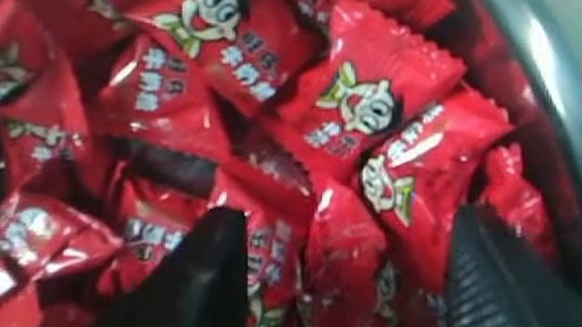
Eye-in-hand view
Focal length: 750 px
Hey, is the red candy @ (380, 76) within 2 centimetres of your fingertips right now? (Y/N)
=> N
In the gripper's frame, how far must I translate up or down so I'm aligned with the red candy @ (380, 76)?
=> up by 2.0 centimetres
